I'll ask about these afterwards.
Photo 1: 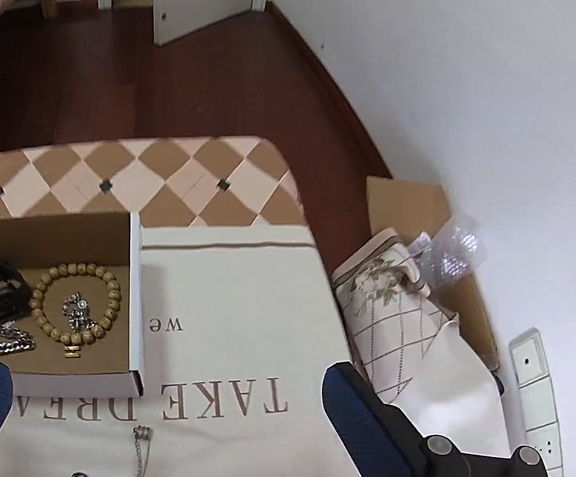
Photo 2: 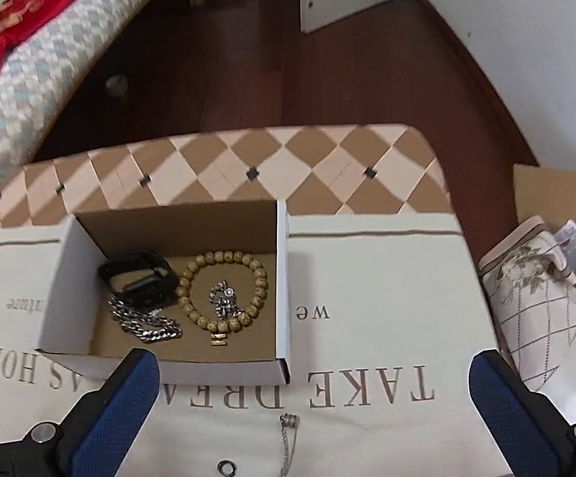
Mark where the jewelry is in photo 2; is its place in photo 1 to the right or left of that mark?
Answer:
Left.
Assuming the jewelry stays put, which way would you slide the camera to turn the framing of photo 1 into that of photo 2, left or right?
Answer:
Left.
